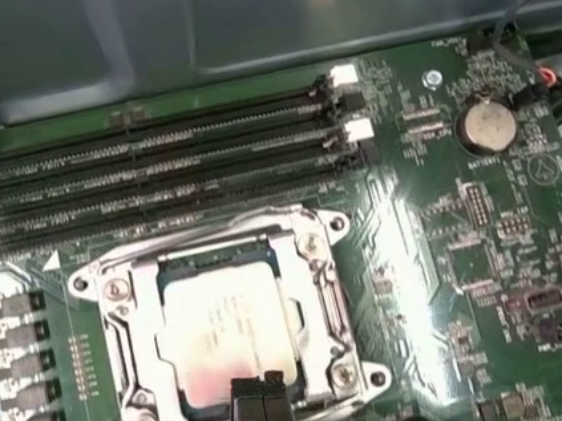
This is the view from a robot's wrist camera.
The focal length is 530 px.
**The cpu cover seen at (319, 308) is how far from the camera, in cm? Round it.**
19 centimeters.

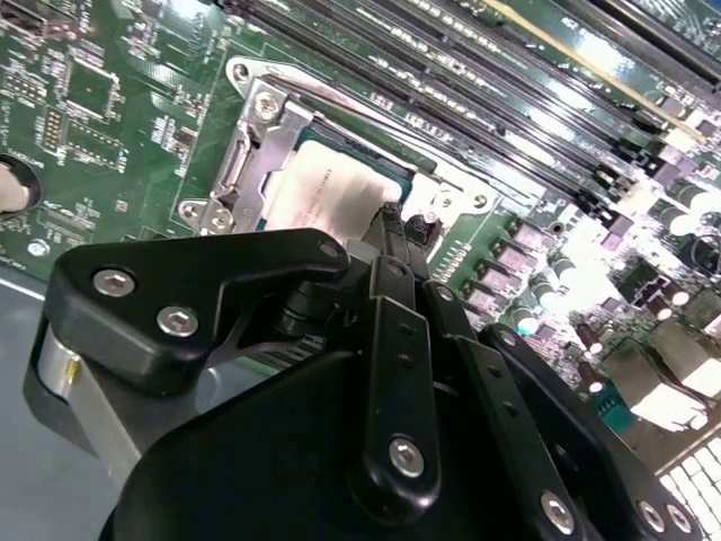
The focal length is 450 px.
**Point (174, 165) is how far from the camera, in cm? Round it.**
16 centimeters.

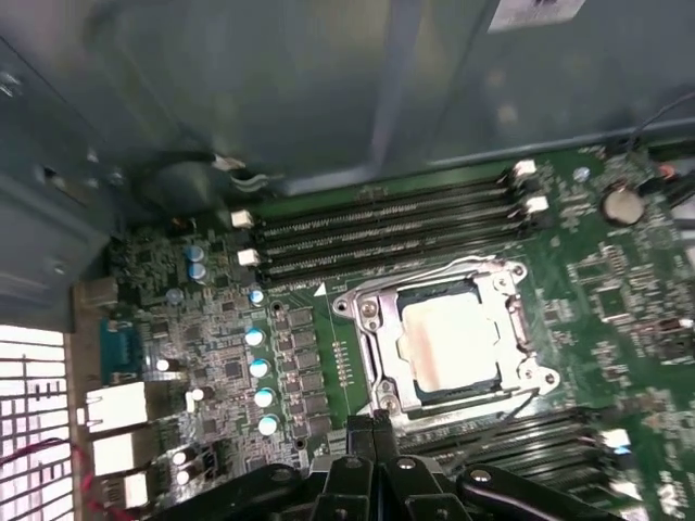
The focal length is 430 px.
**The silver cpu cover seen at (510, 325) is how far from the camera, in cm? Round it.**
21 centimeters.

